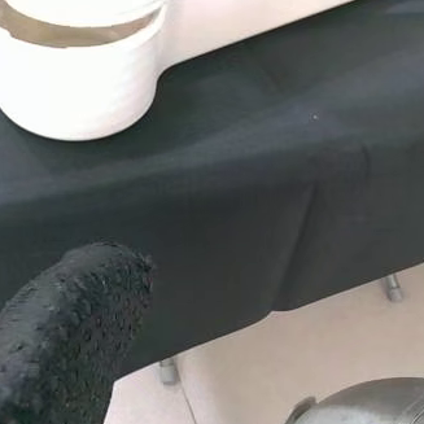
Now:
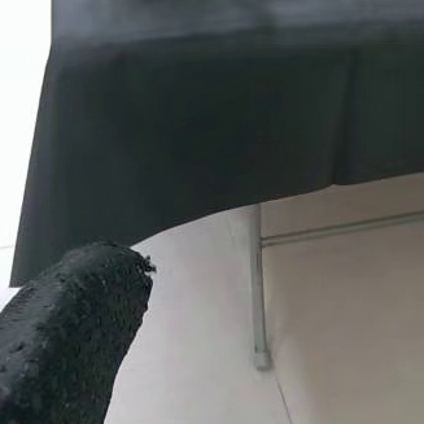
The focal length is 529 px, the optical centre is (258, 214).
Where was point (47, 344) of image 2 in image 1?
on the gripper
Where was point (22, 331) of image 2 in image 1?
on the gripper
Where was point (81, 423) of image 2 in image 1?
on the gripper
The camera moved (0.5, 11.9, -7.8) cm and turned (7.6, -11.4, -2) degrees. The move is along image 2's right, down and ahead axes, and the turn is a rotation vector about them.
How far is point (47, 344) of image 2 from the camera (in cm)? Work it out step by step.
Same point in image 1: it moves with the camera, so can't triangulate
Estimated depth ≈ 6.5 cm
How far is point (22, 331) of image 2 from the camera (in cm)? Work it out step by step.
Same point in image 1: it moves with the camera, so can't triangulate
Estimated depth ≈ 6.6 cm
